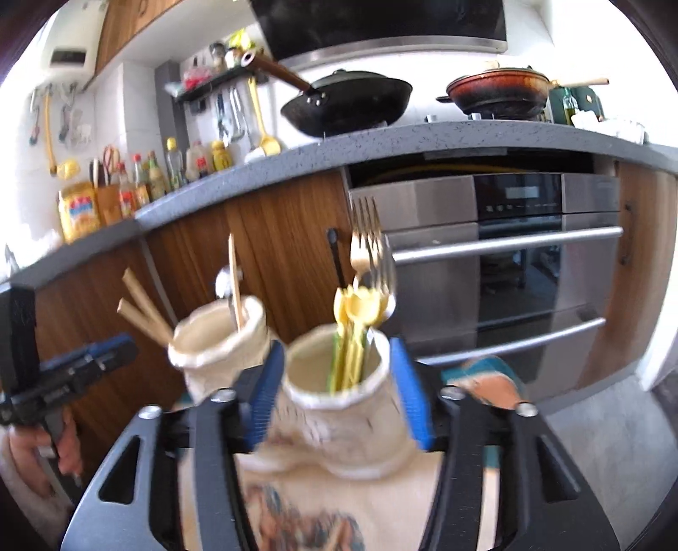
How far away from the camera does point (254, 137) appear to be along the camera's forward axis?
0.86 m

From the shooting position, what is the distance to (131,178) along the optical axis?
0.64 m

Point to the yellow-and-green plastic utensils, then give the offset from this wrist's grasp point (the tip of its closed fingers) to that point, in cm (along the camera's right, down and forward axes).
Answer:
(352, 339), offset (0.8, 0.8, 6.0)

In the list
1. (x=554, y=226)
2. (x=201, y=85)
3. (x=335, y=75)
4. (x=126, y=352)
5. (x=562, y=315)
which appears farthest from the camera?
(x=201, y=85)

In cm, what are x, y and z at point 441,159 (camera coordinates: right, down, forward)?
(20.1, -23.7, 44.7)

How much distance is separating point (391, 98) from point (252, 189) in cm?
40.9

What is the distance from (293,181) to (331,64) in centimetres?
72.9

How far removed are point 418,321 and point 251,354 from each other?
0.37m

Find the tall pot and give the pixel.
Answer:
(216, 339)

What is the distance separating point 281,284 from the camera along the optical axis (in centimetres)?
46.8

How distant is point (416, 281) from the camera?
0.43m

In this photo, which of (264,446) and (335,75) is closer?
(264,446)

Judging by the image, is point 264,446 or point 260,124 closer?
point 264,446

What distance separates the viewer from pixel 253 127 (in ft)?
2.75

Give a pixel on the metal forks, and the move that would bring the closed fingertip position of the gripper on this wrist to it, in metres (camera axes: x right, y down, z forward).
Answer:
[369,254], offset (0.022, -0.056, 0.072)

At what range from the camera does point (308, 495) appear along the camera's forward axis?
17.1 centimetres

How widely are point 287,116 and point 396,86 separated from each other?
280mm

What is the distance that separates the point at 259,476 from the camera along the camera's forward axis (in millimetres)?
194

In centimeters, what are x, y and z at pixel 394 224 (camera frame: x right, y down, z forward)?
(8.6, -8.7, 39.8)

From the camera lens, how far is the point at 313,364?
197 millimetres
